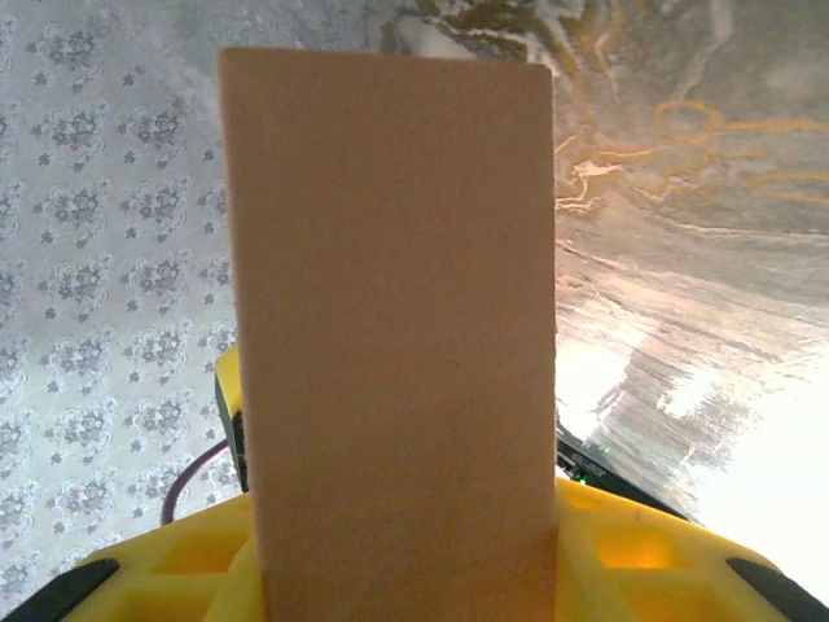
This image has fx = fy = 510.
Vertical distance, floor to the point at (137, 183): 9.0 centimeters
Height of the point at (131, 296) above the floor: 19.6 centimeters
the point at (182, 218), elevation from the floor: 8.6 centimeters
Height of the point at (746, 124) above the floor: 0.0 centimeters
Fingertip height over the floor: 6.6 centimeters
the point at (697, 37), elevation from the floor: 0.0 centimeters
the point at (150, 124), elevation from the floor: 2.9 centimeters
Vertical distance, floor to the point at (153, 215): 10.6 centimeters
